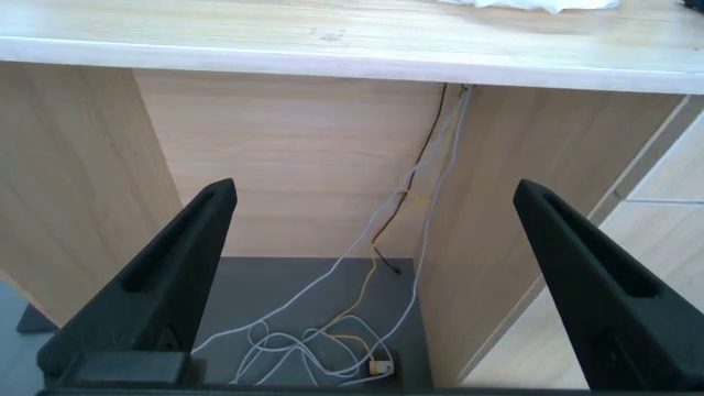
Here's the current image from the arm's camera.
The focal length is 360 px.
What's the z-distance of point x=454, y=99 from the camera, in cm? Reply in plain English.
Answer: The estimated depth of point x=454, y=99 from the camera is 86.9 cm.
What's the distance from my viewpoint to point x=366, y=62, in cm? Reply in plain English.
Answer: The distance from the camera to point x=366, y=62 is 24.3 cm.
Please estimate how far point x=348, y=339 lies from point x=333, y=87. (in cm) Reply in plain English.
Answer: From point x=348, y=339 to point x=333, y=87 it is 75.2 cm.
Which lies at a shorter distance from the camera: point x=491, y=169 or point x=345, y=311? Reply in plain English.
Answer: Comparing point x=491, y=169 and point x=345, y=311, the smaller distance from the camera belongs to point x=491, y=169.
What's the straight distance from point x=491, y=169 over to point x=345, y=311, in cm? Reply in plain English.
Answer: Point x=491, y=169 and point x=345, y=311 sit about 68.7 cm from each other.
